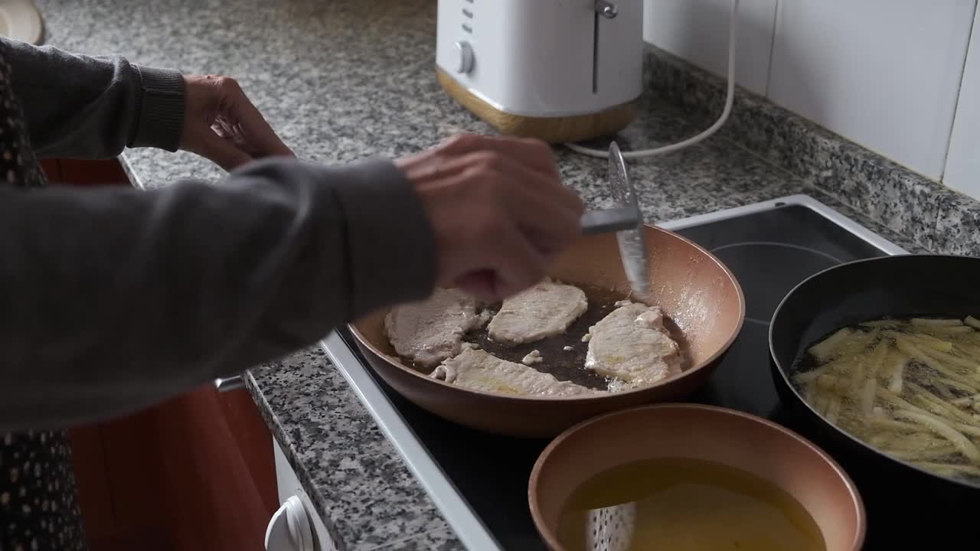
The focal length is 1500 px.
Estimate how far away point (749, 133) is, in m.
1.446
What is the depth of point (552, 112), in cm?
141.4
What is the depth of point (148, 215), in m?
0.743
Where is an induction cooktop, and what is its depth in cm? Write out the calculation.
Pixel: (735, 383)
Opposite edges: (417, 477), (868, 230)
Size in the image = sqrt((868 - 417)**2 + (477 - 230)**2) = 514 px
Actual size ~ 37.2 cm
Depth = focal length * actual size / size in the image = 1500 * 37.2 / 514 = 108.6 cm
